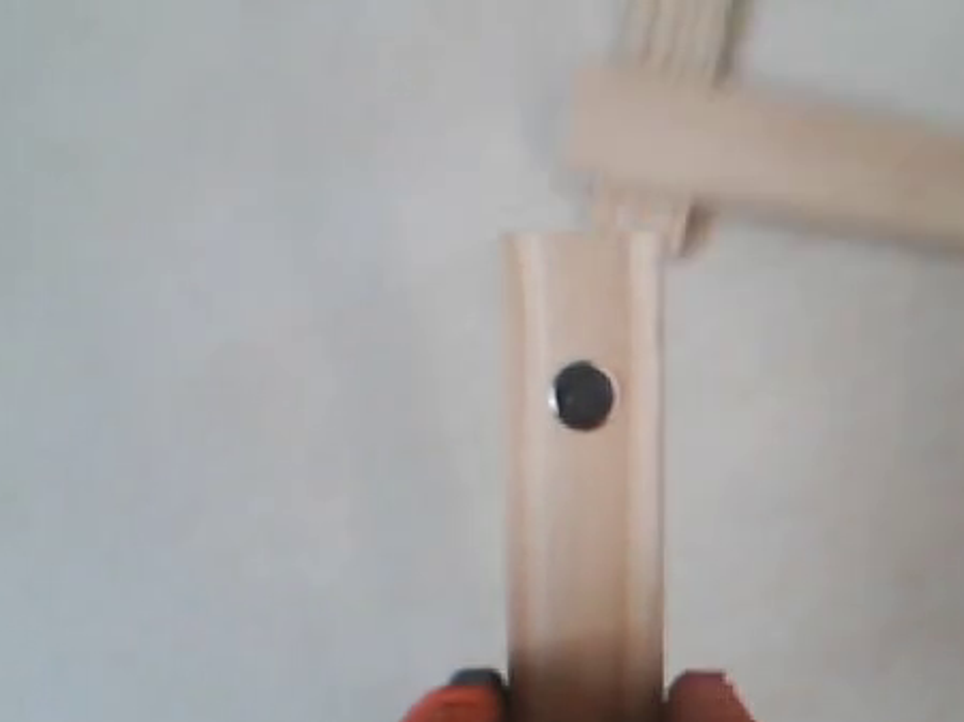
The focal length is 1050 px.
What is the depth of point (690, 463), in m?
0.19
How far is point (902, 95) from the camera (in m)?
0.19
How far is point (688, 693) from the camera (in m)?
0.11
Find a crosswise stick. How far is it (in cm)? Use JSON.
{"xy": [855, 191], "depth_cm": 18.6}
